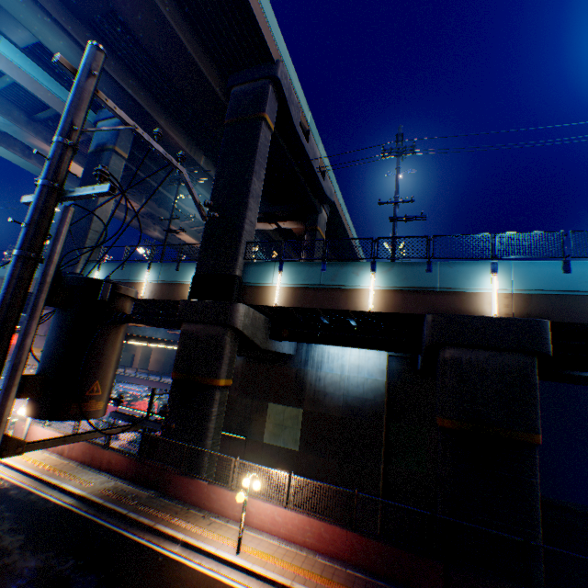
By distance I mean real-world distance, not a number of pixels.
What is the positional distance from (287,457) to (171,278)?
1576 centimetres

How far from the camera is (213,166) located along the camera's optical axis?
31.3m

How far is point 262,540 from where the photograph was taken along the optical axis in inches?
424

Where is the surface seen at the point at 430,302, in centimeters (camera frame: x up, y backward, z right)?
(-40, -1343, 623)

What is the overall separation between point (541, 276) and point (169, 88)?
89.8ft

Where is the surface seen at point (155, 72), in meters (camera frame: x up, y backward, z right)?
(16.38, -21.70, -10.21)

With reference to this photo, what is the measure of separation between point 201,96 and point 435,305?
70.2ft

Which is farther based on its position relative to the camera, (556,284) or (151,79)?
(151,79)

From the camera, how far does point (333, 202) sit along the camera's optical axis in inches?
1409

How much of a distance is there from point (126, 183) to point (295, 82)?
78.2ft

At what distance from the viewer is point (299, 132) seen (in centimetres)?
2339

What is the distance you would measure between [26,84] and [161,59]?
43.0ft

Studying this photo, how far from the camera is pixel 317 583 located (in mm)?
9016

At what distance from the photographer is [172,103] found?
24328mm

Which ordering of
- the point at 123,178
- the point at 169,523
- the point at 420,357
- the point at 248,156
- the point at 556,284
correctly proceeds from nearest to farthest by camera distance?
the point at 169,523 < the point at 556,284 < the point at 420,357 < the point at 248,156 < the point at 123,178

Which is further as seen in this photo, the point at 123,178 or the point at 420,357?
the point at 123,178

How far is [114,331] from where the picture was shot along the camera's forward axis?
361 cm

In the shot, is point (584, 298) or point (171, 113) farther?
point (171, 113)

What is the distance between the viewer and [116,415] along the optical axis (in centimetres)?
453

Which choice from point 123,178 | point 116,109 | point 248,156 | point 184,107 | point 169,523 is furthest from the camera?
point 123,178

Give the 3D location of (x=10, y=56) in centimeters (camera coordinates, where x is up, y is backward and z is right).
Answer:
(1780, -2203, -2124)

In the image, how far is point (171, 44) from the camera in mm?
17938

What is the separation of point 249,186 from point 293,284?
7.02 metres
